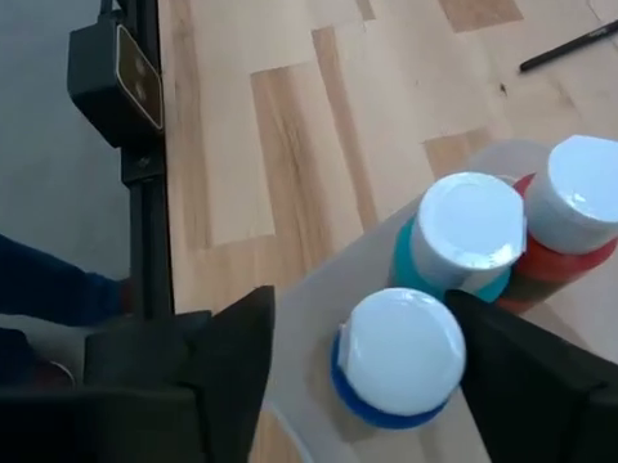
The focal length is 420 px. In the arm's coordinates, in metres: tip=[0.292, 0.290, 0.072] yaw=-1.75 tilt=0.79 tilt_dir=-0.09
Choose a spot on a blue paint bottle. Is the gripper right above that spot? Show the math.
Blue paint bottle: pixel (398, 358)
Spot straight below the gripper: (365, 355)
Gap right in the picture: about 0.007 m
Gap up in the picture: about -0.017 m
Picture right, in the arm's axes = (cos(yaw), sin(yaw)) = (cos(-1.75), sin(-1.75)) = (-0.178, -0.984)
Picture up, in the arm's axes = (-sin(yaw), cos(yaw)) = (0.984, -0.178)
Move = gap right * picture right + gap up * picture up = 0.007 * (-0.178, -0.984) + (-0.017) * (0.984, -0.178) = (-0.018, -0.004) m
Goal = tip + move = (0.292, 0.290) + (-0.018, -0.004) = (0.274, 0.286) m
Length of the move = sqrt((-0.018)^2 + (-0.004)^2) = 0.018 m
Lined up (within 0.02 m)? 0.018 < 0.02, so yes
